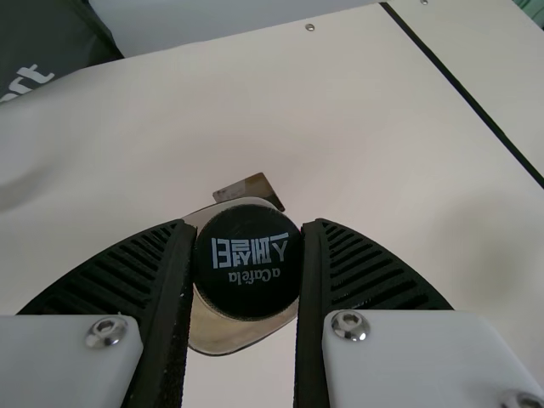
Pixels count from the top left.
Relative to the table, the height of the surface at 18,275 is 0.0 cm.
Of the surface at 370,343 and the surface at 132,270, the surface at 370,343 is higher.
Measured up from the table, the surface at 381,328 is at 25.1 cm.
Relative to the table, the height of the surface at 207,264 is 20.6 cm.
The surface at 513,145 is 0.0 cm above the table.
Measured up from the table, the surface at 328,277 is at 23.0 cm.
